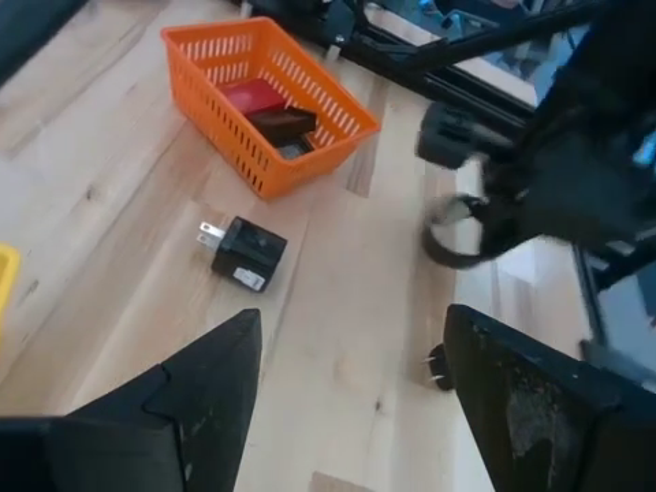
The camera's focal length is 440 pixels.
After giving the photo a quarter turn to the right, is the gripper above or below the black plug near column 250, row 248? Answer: Below
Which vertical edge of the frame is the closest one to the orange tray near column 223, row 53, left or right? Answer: Left
